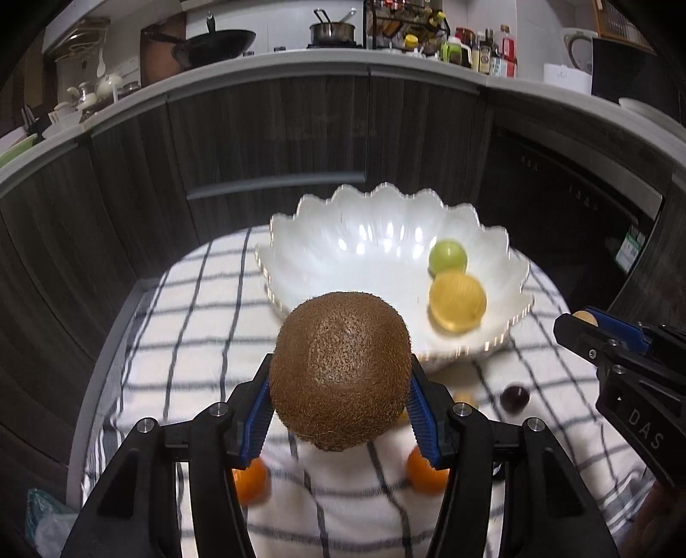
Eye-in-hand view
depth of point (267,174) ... 73.7 cm
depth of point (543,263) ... 53.6 cm
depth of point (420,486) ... 13.8 cm
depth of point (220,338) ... 25.4 cm
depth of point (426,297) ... 28.7 cm
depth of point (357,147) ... 70.7 cm
